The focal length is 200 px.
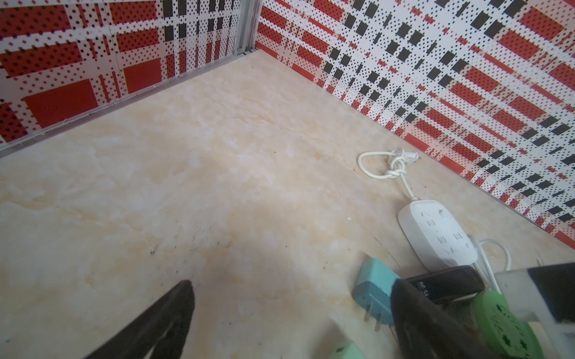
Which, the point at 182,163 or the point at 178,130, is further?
the point at 178,130

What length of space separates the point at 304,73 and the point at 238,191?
1.418 ft

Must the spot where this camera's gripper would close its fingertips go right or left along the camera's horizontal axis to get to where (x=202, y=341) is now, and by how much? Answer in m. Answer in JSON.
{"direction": "left", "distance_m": 0.068}

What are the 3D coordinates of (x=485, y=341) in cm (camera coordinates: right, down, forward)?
(19.5, 15.5, 20.3)

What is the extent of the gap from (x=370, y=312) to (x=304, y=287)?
74 mm

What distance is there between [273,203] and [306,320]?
120 millimetres

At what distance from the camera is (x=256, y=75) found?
1.400 feet

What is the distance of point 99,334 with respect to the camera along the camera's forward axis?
13.8cm

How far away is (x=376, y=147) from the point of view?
1.430ft

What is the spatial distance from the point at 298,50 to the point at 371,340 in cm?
56.7

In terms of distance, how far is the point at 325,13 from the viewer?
458 mm

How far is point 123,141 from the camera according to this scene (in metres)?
0.23

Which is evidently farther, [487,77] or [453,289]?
[487,77]

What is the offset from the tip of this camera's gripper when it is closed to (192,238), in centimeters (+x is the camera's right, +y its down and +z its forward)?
(-9.6, 0.5, 10.0)

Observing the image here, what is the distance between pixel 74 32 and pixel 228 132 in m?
0.19

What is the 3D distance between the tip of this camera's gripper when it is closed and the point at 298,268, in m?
0.13

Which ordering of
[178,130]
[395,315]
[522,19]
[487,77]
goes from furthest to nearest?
[487,77] → [522,19] → [178,130] → [395,315]

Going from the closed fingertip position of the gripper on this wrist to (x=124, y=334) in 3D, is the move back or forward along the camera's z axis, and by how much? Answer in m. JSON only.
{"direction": "back", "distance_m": 0.031}

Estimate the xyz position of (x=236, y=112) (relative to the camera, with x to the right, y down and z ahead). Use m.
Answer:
(-0.091, -0.101, 0.332)

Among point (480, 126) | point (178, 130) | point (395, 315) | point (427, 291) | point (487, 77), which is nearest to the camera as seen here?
point (395, 315)

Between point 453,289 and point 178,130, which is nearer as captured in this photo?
point 453,289

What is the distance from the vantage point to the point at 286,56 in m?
0.54

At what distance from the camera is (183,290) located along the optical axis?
0.09 m

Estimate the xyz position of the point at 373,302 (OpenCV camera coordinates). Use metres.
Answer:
(0.081, 0.117, 0.202)

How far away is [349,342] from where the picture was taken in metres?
0.17

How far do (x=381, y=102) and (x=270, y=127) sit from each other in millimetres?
352

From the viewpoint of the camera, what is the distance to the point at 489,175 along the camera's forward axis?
54.9cm
